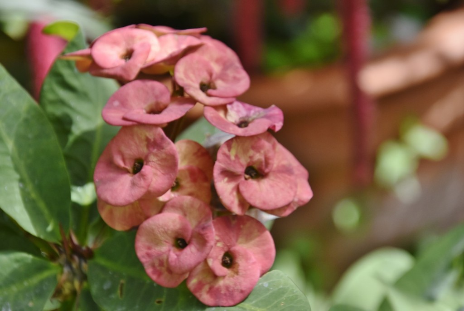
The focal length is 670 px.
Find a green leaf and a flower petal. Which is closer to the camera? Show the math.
Green leaf: at (78, 113), depth: about 23.5 cm
Flower petal: at (244, 118), depth: about 20.6 cm
Comparison: 20.6 < 23.5
Closer: flower petal
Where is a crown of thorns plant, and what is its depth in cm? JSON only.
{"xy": [188, 173], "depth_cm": 20.1}
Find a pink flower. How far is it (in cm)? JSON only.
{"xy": [118, 53], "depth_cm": 21.4}
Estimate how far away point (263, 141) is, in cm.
19.9
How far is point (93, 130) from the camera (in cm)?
23.5
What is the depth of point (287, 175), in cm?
20.0
